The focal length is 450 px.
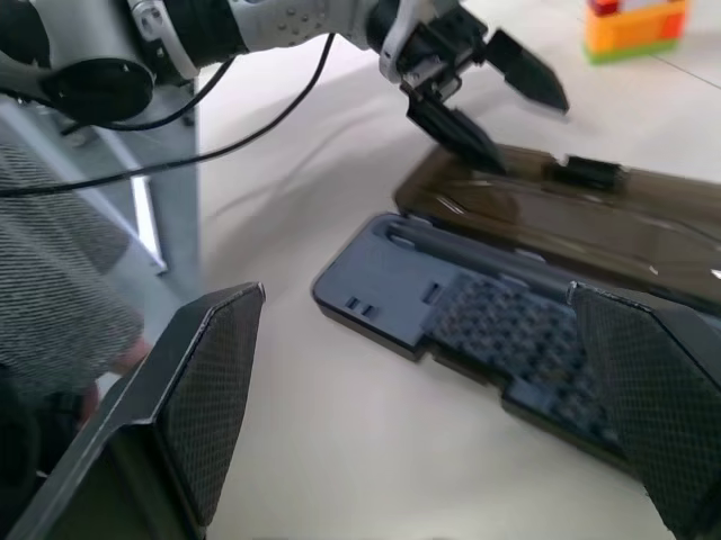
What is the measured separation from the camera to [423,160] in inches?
12.68

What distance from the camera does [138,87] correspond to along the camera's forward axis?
0.267 metres

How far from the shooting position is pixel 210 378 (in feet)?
0.229

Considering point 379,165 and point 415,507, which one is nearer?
point 415,507

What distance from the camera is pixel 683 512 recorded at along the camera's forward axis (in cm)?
6.5

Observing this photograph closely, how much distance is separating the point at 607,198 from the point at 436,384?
15.2cm

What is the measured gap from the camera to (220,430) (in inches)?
2.87

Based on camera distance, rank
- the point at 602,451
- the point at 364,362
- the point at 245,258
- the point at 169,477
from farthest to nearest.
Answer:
the point at 245,258
the point at 364,362
the point at 602,451
the point at 169,477

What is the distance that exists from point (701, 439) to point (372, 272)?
0.674ft

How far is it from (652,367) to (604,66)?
37.6cm

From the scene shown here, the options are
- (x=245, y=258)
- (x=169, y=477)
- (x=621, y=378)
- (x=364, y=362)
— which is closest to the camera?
(x=169, y=477)

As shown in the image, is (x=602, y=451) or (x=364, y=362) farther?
(x=364, y=362)

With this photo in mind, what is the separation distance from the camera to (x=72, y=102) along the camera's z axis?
26.2 cm

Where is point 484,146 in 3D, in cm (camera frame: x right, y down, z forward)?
(8.6, -8.0, 29.0)

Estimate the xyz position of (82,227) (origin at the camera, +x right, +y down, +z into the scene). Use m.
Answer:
(-0.339, -0.052, 0.550)

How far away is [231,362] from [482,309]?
0.561ft

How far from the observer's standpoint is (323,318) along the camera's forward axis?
0.270 meters

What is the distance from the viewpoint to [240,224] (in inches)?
13.85

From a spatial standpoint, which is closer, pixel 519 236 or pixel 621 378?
pixel 621 378

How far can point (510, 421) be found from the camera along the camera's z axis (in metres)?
0.203

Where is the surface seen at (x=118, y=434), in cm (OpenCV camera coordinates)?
(-2.9, 2.1, 5.5)

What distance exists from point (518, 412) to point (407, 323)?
68mm

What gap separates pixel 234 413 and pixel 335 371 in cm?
16.8
